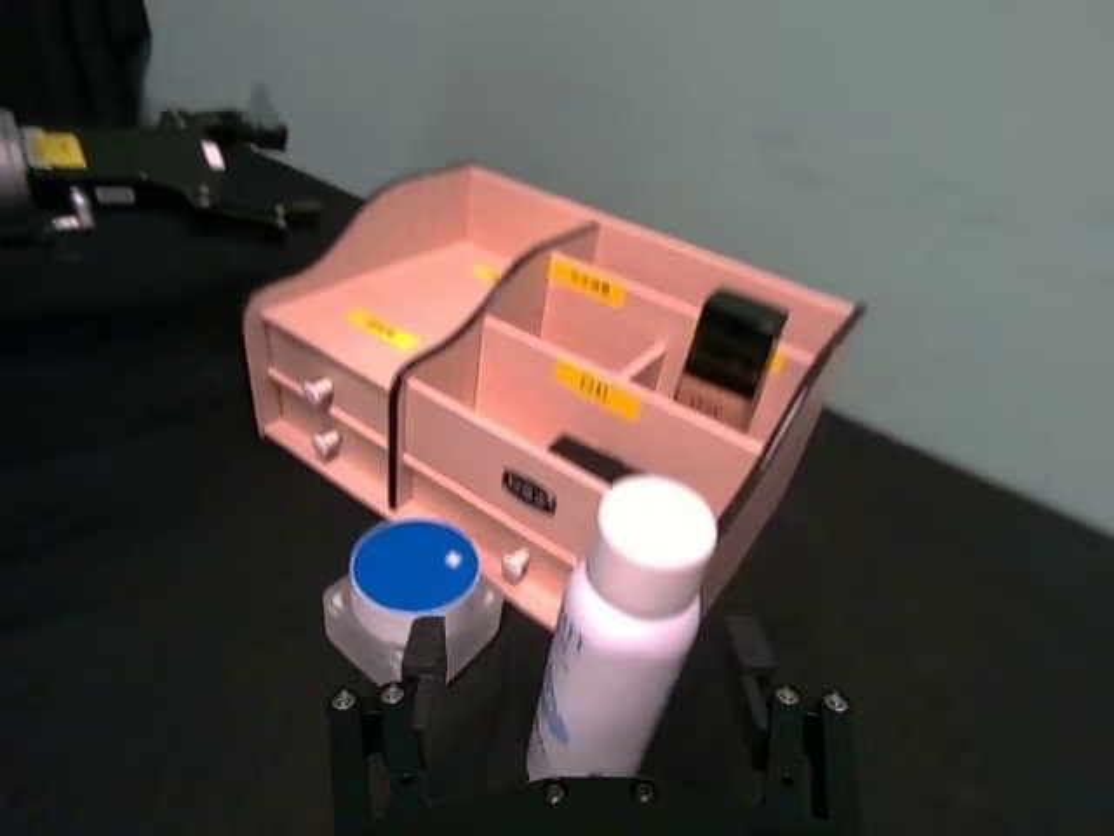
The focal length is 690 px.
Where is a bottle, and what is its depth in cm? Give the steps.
Location: (617, 645)
Edges: (559, 619), (687, 650)
Span in the image = sqrt((687 - 559)^2 + (650 - 619)^2) = 132 px
Real span ≈ 4.0 cm
Distance from the camera = focal length * real span / span in the image = 690 * 4.0 / 132 = 20.9 cm
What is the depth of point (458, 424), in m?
0.322
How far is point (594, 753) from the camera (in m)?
0.237
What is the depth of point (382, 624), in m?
0.270
